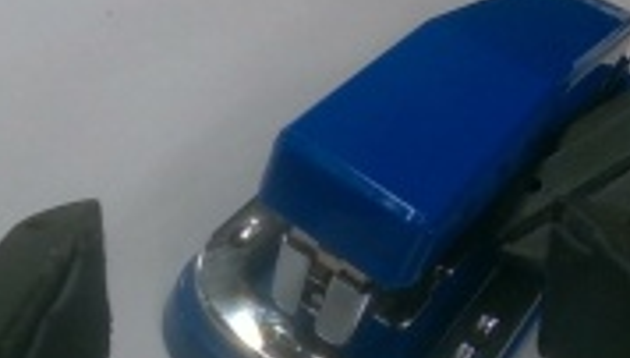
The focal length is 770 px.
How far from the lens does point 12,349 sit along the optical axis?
0.065 m

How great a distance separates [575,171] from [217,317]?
6.6 centimetres

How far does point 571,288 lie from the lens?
9.2cm

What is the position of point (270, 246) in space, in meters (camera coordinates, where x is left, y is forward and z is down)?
(0.008, 0.136, 0.012)

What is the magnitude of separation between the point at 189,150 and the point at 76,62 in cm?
4.0

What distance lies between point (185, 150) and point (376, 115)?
0.257 ft

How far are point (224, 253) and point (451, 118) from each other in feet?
0.159

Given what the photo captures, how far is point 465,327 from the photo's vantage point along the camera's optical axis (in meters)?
0.136

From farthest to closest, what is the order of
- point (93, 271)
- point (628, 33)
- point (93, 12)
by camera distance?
point (93, 12)
point (628, 33)
point (93, 271)

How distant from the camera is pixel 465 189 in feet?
0.335

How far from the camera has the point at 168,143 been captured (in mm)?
175

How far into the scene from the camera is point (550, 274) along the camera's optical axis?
0.097 metres

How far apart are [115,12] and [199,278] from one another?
9.8cm

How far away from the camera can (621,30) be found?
15.8 centimetres

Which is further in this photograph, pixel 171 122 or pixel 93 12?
pixel 93 12

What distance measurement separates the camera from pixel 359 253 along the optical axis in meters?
0.100

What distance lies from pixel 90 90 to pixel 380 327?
0.098 m

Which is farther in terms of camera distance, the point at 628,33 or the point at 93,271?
the point at 628,33

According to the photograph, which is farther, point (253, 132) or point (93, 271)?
point (253, 132)

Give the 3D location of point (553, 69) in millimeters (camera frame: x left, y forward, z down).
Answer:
(-37, 125, -17)

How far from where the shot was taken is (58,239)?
84 millimetres

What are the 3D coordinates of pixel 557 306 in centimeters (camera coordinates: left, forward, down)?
(-2.9, 9.6, 1.6)

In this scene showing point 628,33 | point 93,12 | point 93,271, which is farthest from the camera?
point 93,12
